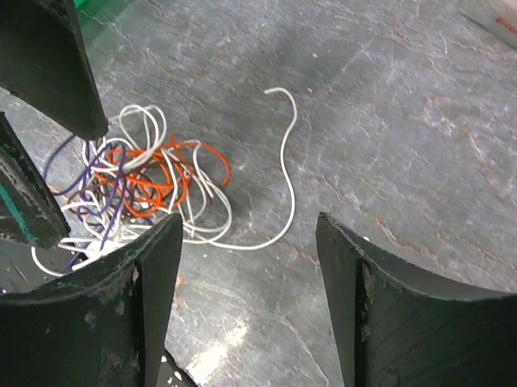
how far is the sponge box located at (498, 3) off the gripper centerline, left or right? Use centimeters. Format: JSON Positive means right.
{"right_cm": 16.0}
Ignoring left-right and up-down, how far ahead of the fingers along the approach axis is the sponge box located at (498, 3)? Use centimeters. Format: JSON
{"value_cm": 14.1}
